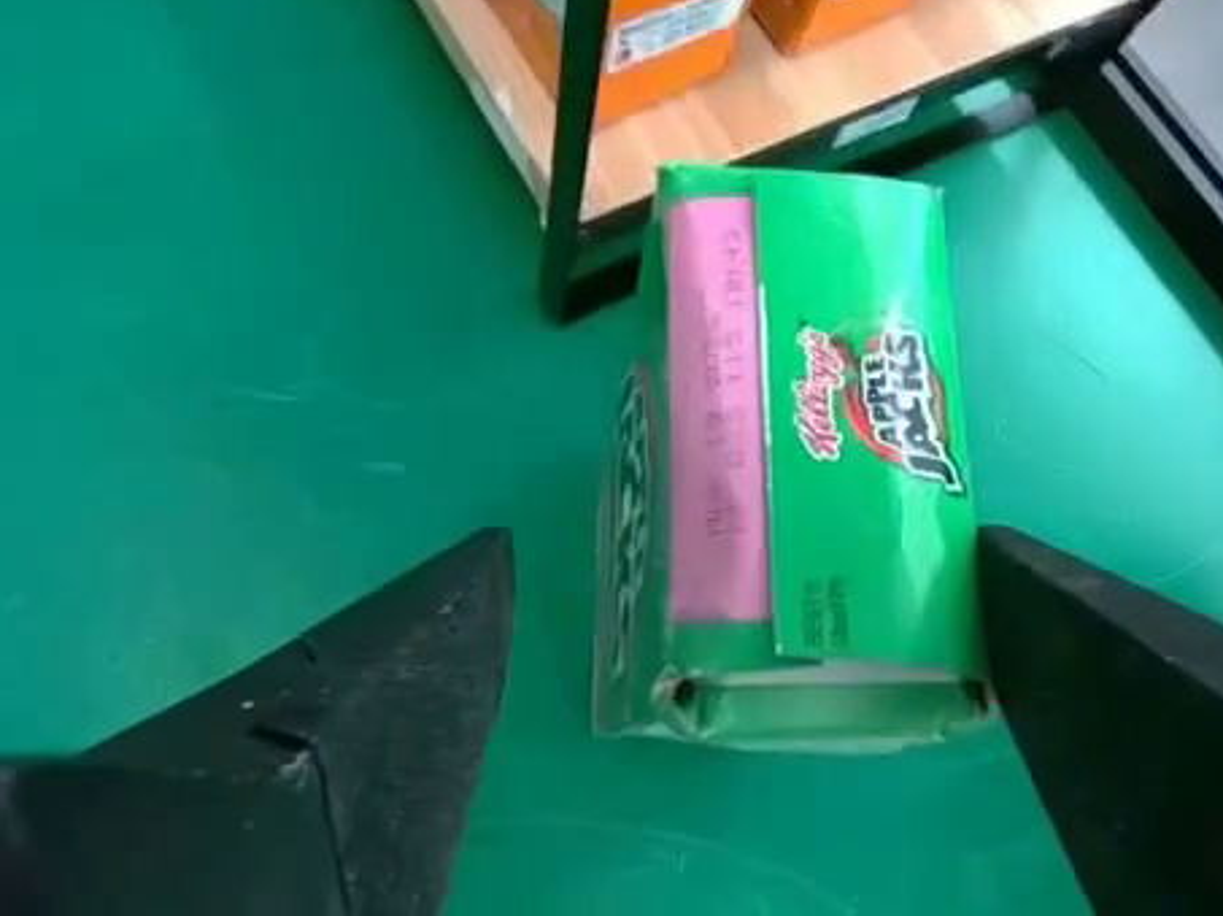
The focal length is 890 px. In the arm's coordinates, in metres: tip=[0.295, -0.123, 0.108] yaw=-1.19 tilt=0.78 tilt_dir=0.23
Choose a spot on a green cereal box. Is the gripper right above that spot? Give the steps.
Green cereal box: pixel (800, 458)
Where the gripper would land: (767, 575)
Gap right in the image ≈ 0.001 m
Gap up in the image ≈ 0.010 m
Image right, in the arm's axes = (cos(yaw), sin(yaw)) = (cos(-1.19), sin(-1.19)) = (0.372, -0.928)
Image up, in the arm's axes = (-sin(yaw), cos(yaw)) = (0.928, 0.372)
Move = gap right · image right + gap up · image up = 0.001 · (0.372, -0.928) + 0.010 · (0.928, 0.372) = (0.010, 0.003) m
Goal = tip + move = (0.295, -0.123) + (0.010, 0.003) = (0.305, -0.120) m
Length of the move = √(0.010² + 0.003²) = 0.010 m
Lined up (within 0.02 m)? 0.010 < 0.02, so yes
